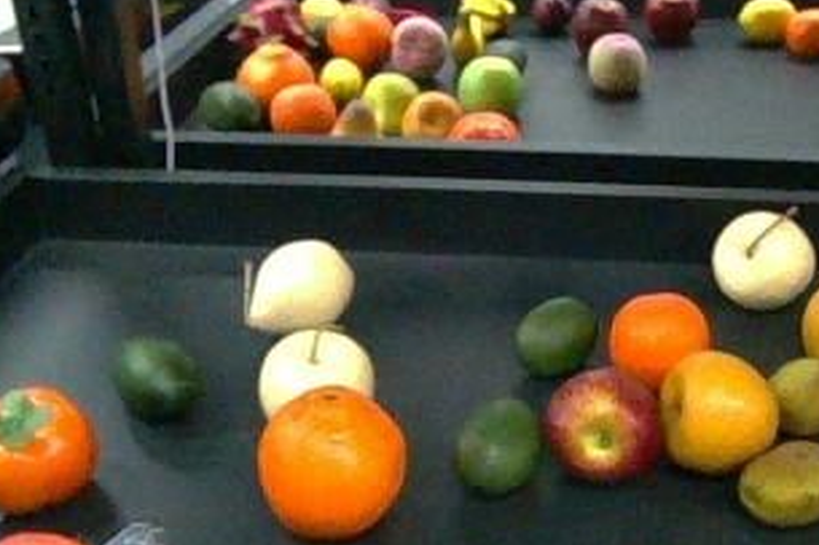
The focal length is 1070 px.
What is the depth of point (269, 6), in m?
1.64
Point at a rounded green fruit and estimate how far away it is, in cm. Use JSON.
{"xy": [498, 447], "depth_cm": 73.7}
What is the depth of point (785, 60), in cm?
163.2
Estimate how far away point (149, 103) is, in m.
1.12
